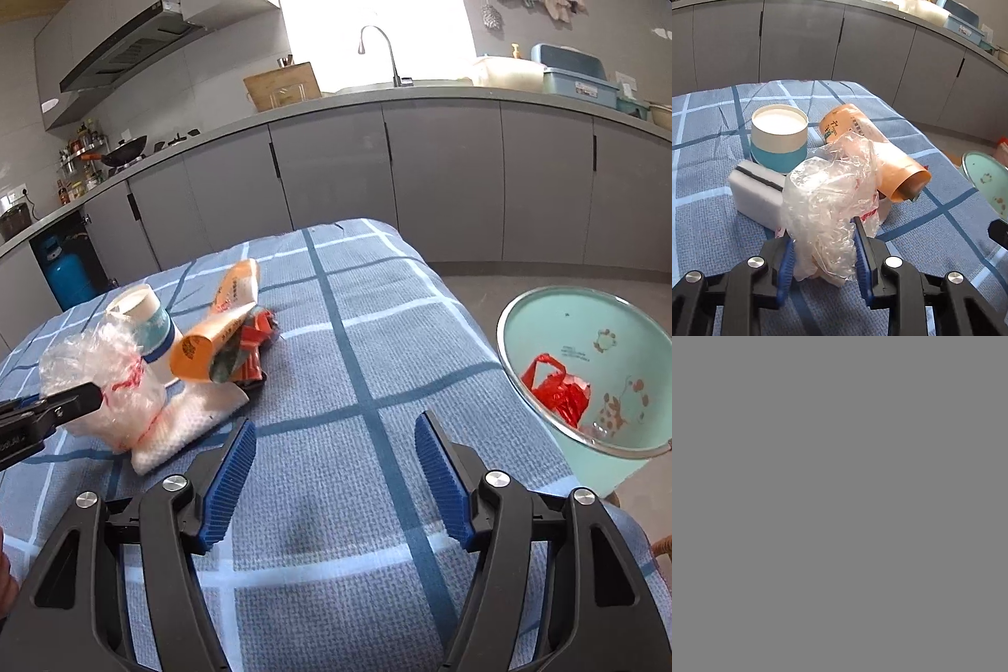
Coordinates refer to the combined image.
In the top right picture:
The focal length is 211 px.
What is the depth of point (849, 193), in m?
0.115
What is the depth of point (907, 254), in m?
0.190
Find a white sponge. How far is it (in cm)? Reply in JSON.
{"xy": [755, 189], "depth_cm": 15.8}
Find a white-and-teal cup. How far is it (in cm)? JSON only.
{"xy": [778, 138], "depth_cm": 16.7}
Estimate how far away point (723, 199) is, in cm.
20.2
